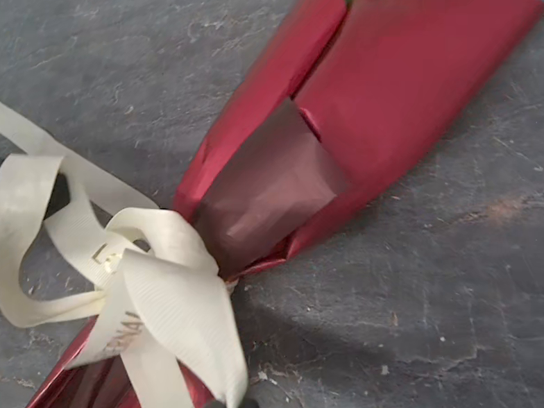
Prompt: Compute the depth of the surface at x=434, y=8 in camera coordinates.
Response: The camera is 10.4 in from the surface at x=434, y=8.

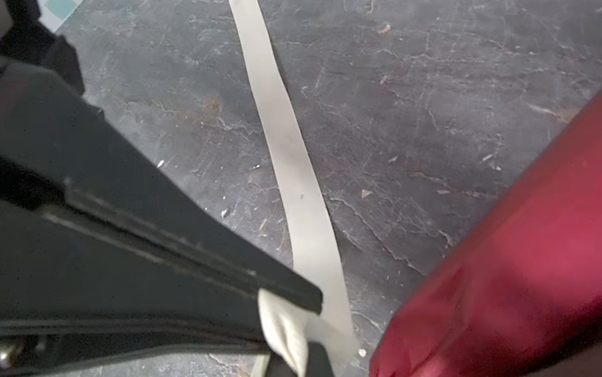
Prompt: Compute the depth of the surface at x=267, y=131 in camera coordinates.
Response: The camera is 11.5 in from the surface at x=267, y=131.

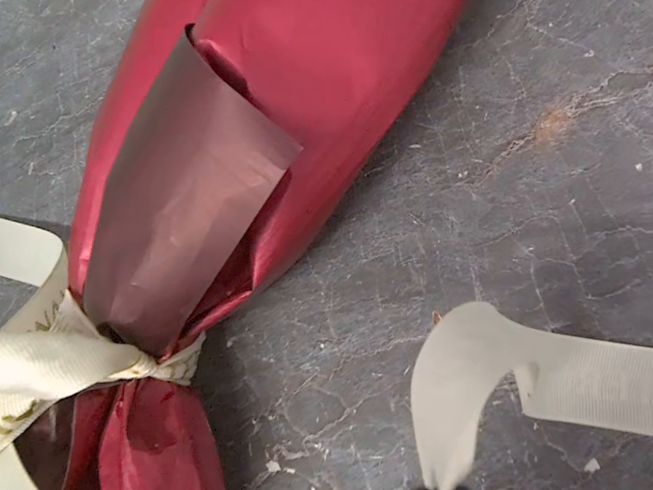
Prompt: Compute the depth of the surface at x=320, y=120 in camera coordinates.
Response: The camera is 7.0 in from the surface at x=320, y=120.

